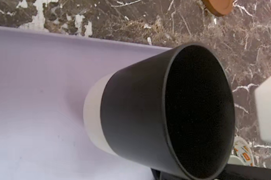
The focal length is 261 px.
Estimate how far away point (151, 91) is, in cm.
16.2
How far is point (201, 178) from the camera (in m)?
0.17
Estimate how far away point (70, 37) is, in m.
0.27
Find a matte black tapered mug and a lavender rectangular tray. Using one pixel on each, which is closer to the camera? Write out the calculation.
Matte black tapered mug: pixel (135, 115), depth ≈ 17.0 cm
Lavender rectangular tray: pixel (21, 87), depth ≈ 23.7 cm
Compare the depths: 17.0 < 23.7
Closer: matte black tapered mug
